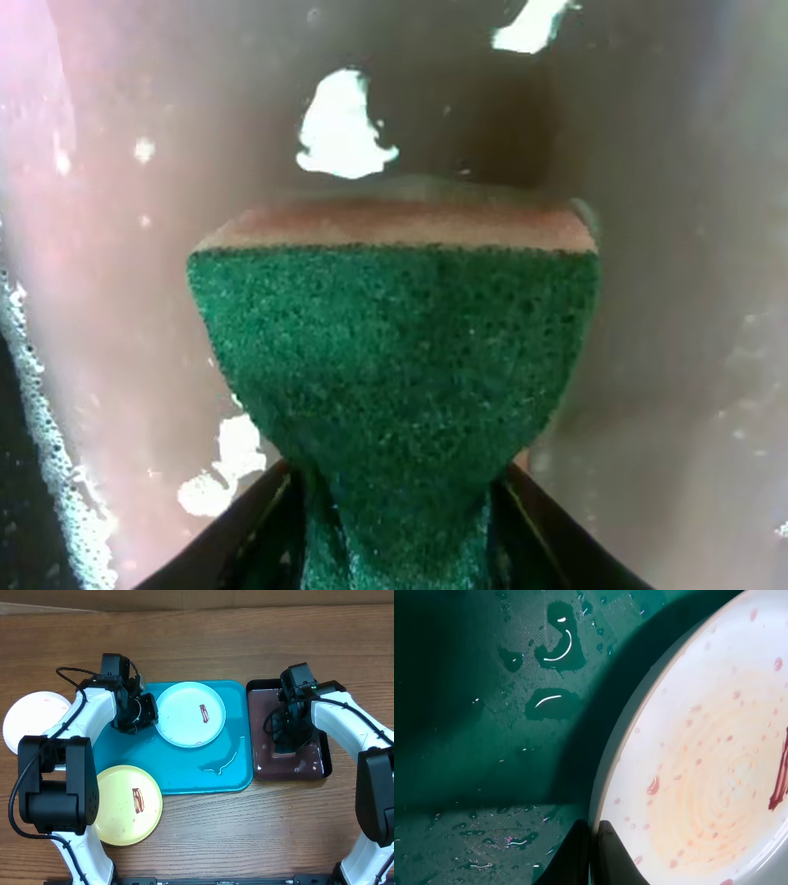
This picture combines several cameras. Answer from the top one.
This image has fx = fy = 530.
- From the camera's perspective on the wrist, up or down to point at the green sponge near (391,351)?
- Up
